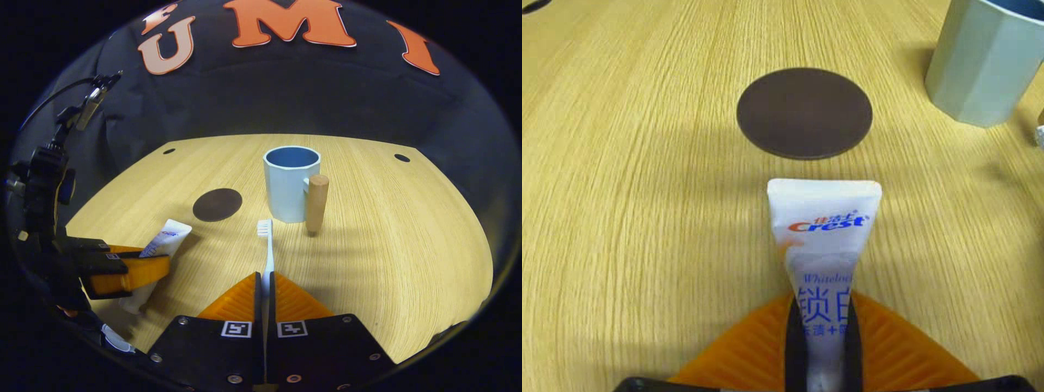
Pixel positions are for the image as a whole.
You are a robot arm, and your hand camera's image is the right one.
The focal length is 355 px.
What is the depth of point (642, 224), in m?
0.165
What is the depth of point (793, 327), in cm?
10.9
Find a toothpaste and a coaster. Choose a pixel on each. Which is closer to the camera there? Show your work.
Toothpaste: at (822, 260), depth ≈ 13.3 cm
Coaster: at (804, 112), depth ≈ 22.7 cm
Depths: 13.3 < 22.7
Closer to the camera: toothpaste
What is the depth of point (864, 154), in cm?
21.0
